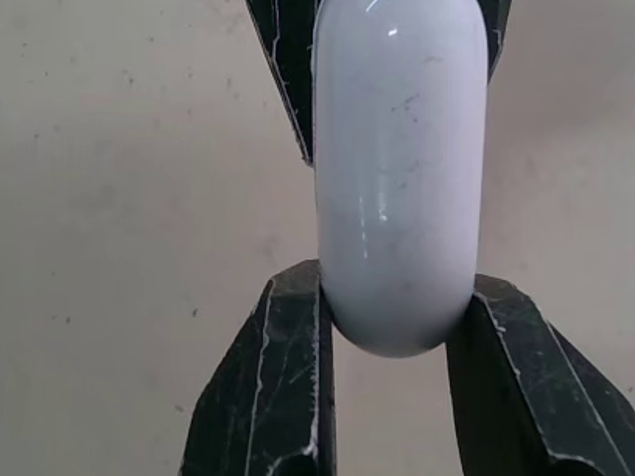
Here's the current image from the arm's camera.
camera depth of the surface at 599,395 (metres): 0.064
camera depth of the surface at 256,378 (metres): 0.068
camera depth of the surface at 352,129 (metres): 0.073
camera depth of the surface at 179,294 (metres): 0.142
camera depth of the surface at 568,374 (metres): 0.066
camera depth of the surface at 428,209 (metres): 0.073
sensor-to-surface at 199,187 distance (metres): 0.147
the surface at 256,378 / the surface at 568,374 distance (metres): 0.035
